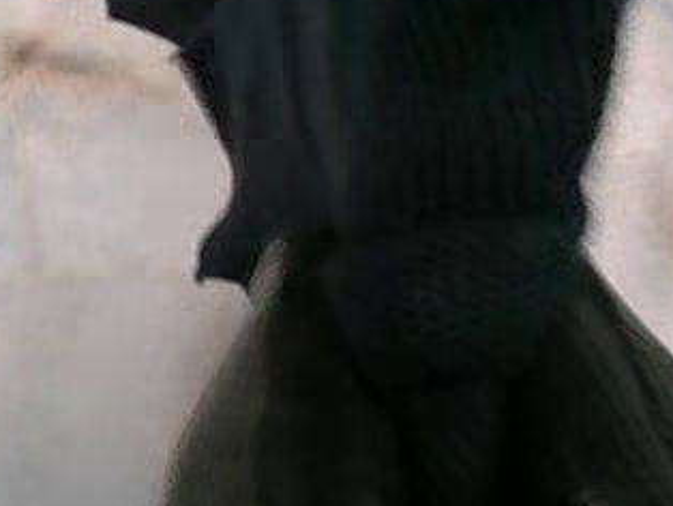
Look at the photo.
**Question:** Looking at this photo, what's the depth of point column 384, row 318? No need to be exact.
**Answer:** about 6 cm

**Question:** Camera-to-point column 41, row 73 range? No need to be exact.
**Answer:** about 87 cm

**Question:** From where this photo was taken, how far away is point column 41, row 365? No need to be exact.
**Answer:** about 76 cm

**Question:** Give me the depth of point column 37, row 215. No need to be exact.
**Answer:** about 81 cm

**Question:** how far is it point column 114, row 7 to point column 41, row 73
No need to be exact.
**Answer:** about 72 cm

